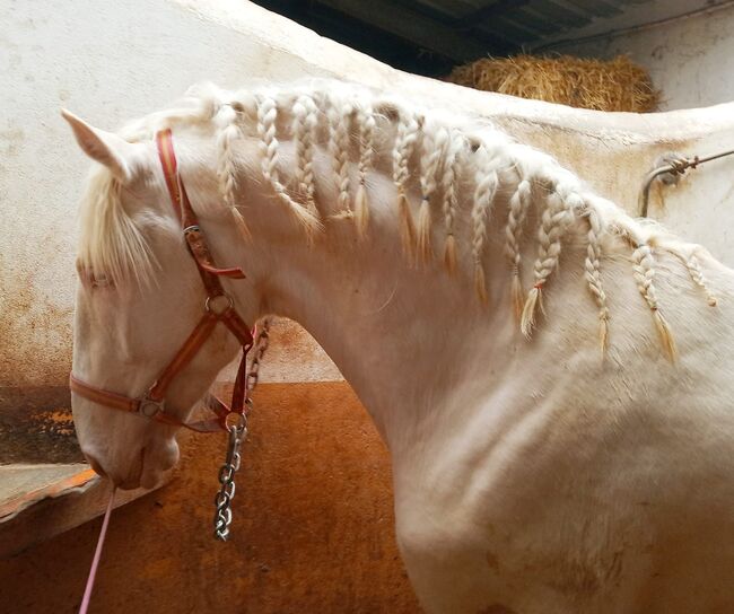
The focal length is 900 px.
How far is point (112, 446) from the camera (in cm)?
140.7
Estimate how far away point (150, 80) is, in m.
1.84
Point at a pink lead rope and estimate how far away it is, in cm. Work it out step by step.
Position in the image: (96, 557)
Opposite edges: (82, 613), (114, 488)
Span in pixels = √((114 − 82)² + (613 − 488)²) = 129 px
True span ≈ 18.7 cm
Depth = focal length × true span ÷ span in pixels = 900 × 18.7 ÷ 129 = 130.5 cm
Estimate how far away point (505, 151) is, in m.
1.26
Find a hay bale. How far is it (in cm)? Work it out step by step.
Position in the image: (564, 80)
Opposite edges: (453, 71), (658, 91)
Span in pixels = √((658 − 453)² + (91 − 71)²) = 206 px
True span ≈ 73.7 cm
Depth = focal length × true span ÷ span in pixels = 900 × 73.7 ÷ 206 = 322.0 cm
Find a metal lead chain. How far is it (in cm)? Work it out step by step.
Position in the image: (237, 443)
Opposite edges: (217, 537), (264, 318)
Span in pixels = √((264 − 217)² + (537 − 318)²) = 224 px
True span ≈ 38.0 cm
Depth = focal length × true span ÷ span in pixels = 900 × 38.0 ÷ 224 = 152.7 cm
